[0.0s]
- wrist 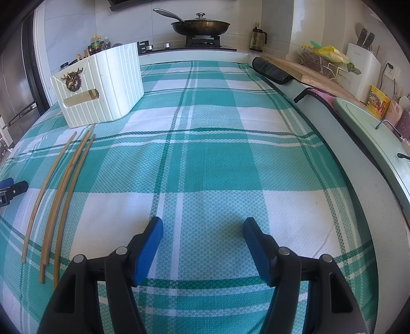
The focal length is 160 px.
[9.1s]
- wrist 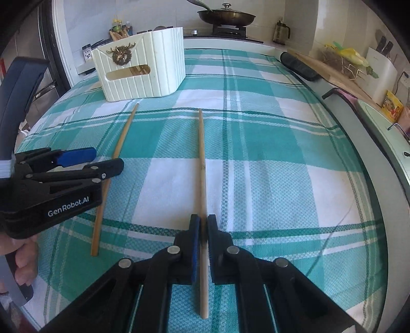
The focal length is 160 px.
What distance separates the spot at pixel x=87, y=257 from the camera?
10.0 cm
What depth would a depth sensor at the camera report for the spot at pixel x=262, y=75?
31.7 cm
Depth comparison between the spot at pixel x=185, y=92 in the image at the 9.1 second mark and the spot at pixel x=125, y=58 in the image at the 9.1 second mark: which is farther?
the spot at pixel x=185, y=92 in the image at the 9.1 second mark
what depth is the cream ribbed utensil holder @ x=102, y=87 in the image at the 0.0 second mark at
17.2 cm
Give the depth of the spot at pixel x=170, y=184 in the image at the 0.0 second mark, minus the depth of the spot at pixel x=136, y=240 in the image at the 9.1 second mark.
2.8 cm
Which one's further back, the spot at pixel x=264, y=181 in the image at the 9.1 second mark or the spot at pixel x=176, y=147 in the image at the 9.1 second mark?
the spot at pixel x=176, y=147 in the image at the 9.1 second mark
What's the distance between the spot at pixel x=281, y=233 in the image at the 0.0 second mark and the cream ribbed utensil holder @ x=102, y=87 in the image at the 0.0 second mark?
28.5 cm
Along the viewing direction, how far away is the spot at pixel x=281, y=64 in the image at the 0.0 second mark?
26.4 cm
